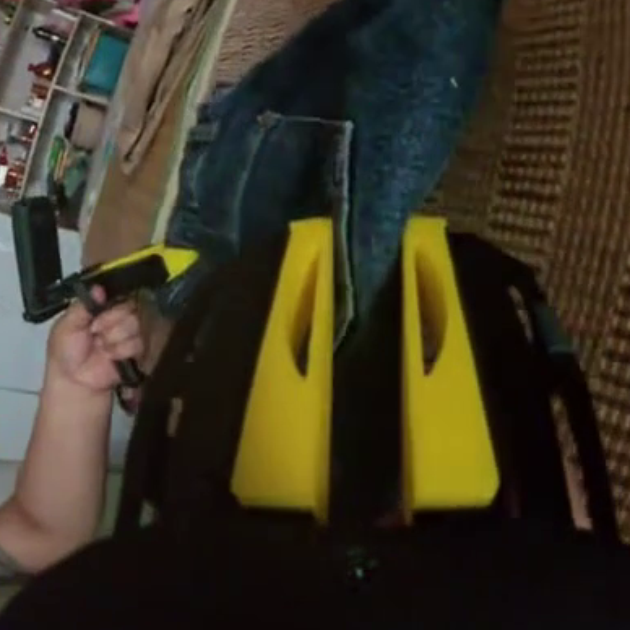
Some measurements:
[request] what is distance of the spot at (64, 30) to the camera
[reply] 233.2 cm
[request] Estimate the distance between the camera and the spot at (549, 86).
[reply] 19.1 cm
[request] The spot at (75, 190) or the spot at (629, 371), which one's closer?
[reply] The spot at (629, 371)
